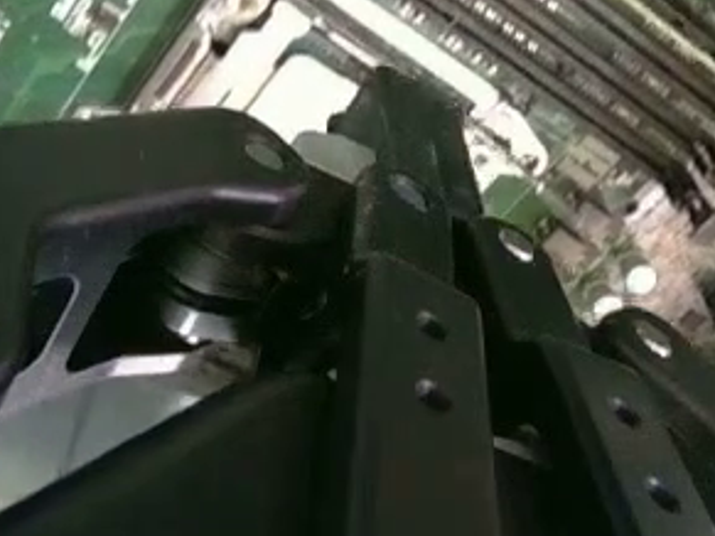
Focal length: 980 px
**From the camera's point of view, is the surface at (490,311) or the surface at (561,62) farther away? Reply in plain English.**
The surface at (561,62) is farther.

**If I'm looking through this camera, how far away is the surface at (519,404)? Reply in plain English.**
Somewhere near 10 centimeters.

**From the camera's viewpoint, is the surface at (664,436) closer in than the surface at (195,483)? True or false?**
false

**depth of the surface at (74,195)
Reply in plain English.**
Approximately 9 centimeters.

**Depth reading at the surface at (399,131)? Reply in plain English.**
Somewhere near 14 centimeters.

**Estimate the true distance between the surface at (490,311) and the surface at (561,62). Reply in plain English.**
13 centimeters or so.

